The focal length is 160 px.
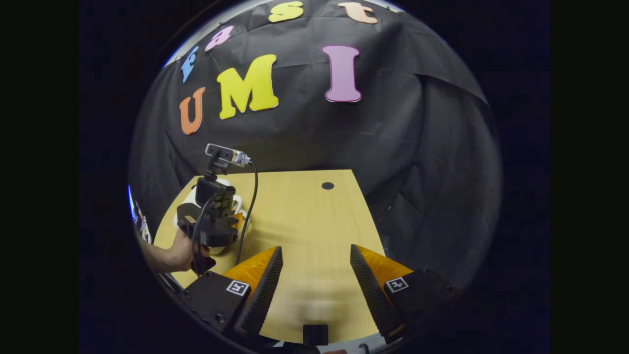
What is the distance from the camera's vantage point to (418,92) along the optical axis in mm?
596

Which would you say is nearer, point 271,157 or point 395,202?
point 271,157

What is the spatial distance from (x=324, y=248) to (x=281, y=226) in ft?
0.584

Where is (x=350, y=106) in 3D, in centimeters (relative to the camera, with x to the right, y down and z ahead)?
(16.7, -40.7, 66.2)

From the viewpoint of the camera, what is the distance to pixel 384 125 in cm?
72.4

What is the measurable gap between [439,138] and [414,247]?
2.794 feet

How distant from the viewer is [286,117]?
0.689 metres

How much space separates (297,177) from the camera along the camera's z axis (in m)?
0.822

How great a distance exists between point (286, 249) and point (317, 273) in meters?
0.135

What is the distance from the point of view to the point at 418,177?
0.842m

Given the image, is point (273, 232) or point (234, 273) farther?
point (273, 232)

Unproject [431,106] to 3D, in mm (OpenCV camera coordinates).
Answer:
(674, -489, 601)

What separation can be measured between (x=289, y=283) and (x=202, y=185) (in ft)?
1.191

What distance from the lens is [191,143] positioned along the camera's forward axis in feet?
2.466

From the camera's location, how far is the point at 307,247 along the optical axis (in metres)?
0.450

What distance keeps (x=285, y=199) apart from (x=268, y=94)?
0.580 m

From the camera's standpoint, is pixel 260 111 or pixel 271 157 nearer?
pixel 260 111

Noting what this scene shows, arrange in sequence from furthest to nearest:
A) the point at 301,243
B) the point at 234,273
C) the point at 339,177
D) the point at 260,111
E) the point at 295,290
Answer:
the point at 339,177, the point at 260,111, the point at 301,243, the point at 295,290, the point at 234,273

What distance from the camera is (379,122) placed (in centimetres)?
71.6

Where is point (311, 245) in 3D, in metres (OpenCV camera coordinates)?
(-0.016, 0.242, 0.458)

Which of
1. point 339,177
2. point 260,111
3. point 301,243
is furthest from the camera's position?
point 339,177

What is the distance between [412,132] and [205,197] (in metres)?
1.018

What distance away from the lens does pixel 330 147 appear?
798 mm
